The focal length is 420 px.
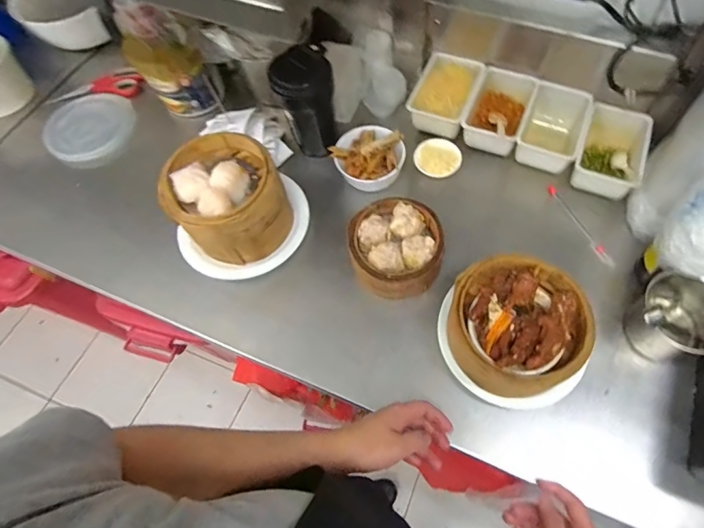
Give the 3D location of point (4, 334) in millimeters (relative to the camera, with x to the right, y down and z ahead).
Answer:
(-1169, 241, 1584)

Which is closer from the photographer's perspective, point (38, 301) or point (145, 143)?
point (145, 143)

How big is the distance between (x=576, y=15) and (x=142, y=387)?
1495mm

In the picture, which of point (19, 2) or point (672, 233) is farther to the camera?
point (19, 2)

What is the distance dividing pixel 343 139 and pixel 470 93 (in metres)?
0.21

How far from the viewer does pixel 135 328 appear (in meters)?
0.97

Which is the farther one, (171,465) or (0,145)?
(0,145)

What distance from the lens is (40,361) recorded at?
1581 millimetres

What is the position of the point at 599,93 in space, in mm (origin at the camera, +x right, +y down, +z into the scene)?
(423, -291, 669)

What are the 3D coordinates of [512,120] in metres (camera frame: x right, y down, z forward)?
(0.269, -0.239, 0.671)

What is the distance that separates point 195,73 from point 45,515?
66.9 cm

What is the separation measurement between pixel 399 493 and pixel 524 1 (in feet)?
4.09

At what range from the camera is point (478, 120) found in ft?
2.22

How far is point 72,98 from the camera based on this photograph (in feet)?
2.67

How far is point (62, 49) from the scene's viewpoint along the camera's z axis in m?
0.88

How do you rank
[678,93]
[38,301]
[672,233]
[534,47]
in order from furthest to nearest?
[38,301] → [534,47] → [678,93] → [672,233]

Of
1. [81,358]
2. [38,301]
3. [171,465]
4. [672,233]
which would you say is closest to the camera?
[171,465]

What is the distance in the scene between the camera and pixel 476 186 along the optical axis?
723 millimetres

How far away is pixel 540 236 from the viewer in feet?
2.35

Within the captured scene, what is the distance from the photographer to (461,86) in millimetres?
643

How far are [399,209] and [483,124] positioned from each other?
23.2 cm

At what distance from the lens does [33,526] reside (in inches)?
7.54

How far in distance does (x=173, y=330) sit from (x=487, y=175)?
72.8 cm
